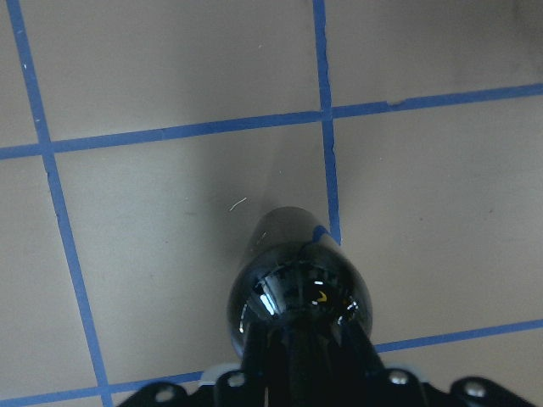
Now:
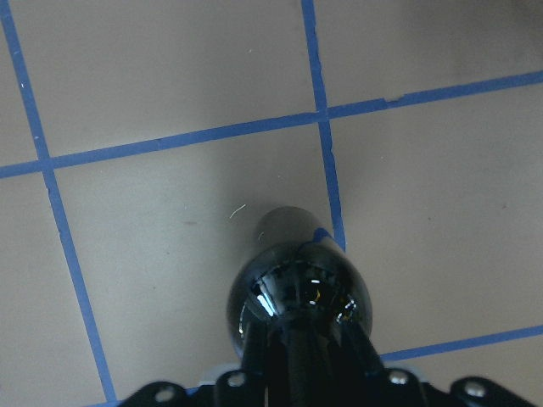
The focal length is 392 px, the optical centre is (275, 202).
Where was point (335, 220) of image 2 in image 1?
[332, 217]
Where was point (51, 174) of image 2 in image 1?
[51, 158]
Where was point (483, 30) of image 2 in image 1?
[484, 41]
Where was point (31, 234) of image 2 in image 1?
[28, 218]
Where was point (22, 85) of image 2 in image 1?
[24, 65]
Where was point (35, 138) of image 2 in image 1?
[36, 121]
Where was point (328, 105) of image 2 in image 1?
[333, 105]
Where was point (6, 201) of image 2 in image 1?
[3, 183]
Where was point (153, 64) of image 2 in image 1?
[162, 54]
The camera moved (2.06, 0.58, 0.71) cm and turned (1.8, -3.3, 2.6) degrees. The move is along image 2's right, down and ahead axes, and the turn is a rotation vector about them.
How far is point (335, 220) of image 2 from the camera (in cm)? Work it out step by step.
Match in image 1: (332, 217)
Lens distortion: small
With the camera's turn undone = (332, 217) rotated by (-1.8, 3.3, -2.6) degrees = (356, 226)
Disparity in x = 356 − 335 = 21 px
Pixels from centre = 356 − 275 = 81 px
Depth = (focal length × move right − pixels from centre × move ahead) ÷ disparity = (392 × 2.06 − 81 × 0.71) ÷ 21 = (807.52 − 57.51) ÷ 21 = 750.01 ÷ 21 = 35.7 cm
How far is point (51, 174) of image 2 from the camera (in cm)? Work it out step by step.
Match in image 1: (51, 158)
Lens distortion: small
With the camera's turn undone = (51, 158) rotated by (-1.8, 3.3, -2.6) degrees = (79, 181)
Disparity in x = 79 − 51 = 28 px
Pixels from centre = 79 − 275 = -196 px
Depth = (focal length × move right − pixels from centre × move ahead) ÷ disparity = (392 × 2.06 − (-196) × 0.71) ÷ 28 = (807.52 − (-139.16)) ÷ 28 = 946.68 ÷ 28 = 33.8 cm
